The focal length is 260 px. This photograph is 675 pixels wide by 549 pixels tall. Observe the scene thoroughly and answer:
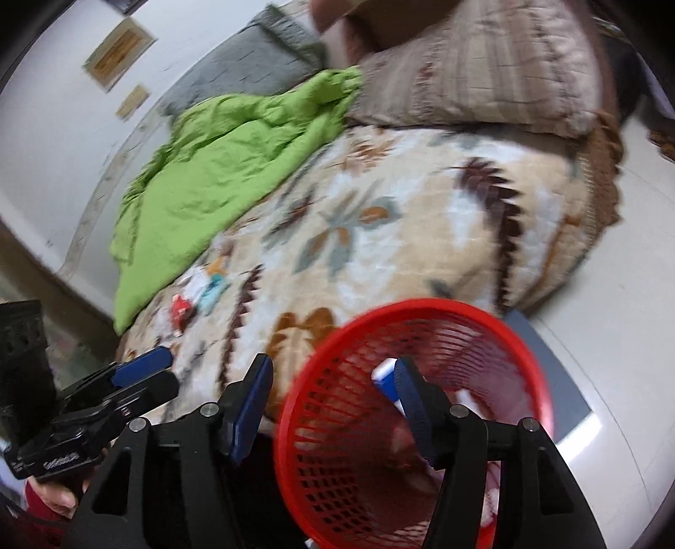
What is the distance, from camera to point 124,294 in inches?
30.82

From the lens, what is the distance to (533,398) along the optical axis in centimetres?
11.2

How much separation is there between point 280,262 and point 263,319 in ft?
0.311

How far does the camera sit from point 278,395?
0.871 ft

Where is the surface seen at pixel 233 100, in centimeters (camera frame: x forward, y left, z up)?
(64.1, 33.1, 63.6)

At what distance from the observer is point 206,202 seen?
0.716 m

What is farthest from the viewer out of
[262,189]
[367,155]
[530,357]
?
[262,189]

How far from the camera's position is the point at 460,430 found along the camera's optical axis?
0.065 m

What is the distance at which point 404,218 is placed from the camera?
27.3 cm

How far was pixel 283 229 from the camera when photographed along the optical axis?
0.455m

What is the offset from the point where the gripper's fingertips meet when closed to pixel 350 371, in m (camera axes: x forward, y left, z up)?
(0.115, -0.016, -0.041)

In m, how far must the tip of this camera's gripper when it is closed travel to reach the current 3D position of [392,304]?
0.098

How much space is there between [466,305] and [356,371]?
12.7 centimetres

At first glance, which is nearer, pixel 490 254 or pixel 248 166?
pixel 490 254

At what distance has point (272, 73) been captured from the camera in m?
0.678

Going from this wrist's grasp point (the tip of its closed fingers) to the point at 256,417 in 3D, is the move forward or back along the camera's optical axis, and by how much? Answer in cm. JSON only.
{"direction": "back", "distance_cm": 4.0}

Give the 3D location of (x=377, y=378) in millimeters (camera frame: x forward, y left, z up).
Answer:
(249, -45, -87)

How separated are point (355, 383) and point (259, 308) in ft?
0.540

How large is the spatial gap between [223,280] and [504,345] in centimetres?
44.8

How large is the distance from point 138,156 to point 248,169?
2.172 feet

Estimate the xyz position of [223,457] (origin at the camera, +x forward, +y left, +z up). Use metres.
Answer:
(0.063, 0.034, -0.051)

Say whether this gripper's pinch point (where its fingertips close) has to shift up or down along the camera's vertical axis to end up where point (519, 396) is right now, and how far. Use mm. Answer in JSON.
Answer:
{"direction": "down", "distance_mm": 35}

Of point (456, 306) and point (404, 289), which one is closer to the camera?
point (456, 306)

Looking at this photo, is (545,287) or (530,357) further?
(545,287)

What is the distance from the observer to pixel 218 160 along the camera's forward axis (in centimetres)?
70.7

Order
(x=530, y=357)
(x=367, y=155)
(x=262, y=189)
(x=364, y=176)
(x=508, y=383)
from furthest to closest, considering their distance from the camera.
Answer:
(x=262, y=189) → (x=367, y=155) → (x=364, y=176) → (x=508, y=383) → (x=530, y=357)

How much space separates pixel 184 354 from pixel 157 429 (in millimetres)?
407
